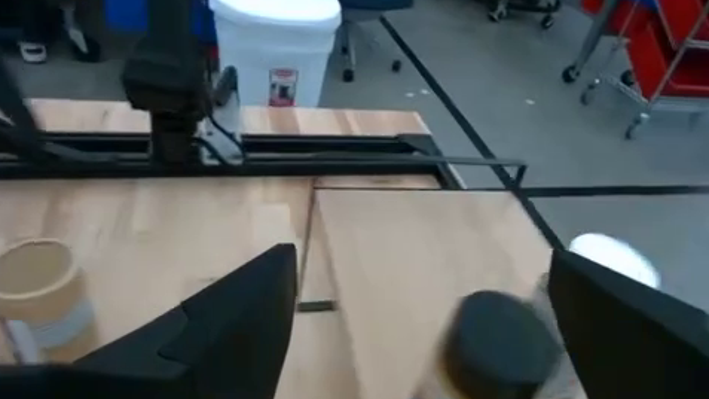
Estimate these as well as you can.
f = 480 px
Give me the range from the camera to the surface at 641,191. No need to be exact.
Maybe 8ft.
Give the depth of the surface at 688,270 relative to the camera. No need to be exact.
It's 6ft away.
Can you tell how far the surface at 653,87 is from the camera? No need to be exact.
Its depth is about 9ft.
How far into the scene is the surface at 636,118, counting from the camera? No need to be exact.
Estimated at 9ft.
The surface at 688,270 and the surface at 641,191: distance? No need to be exact.
2ft
The surface at 633,390 vs the surface at 167,51: is the first one farther from the camera? Reply YES or NO.
NO.
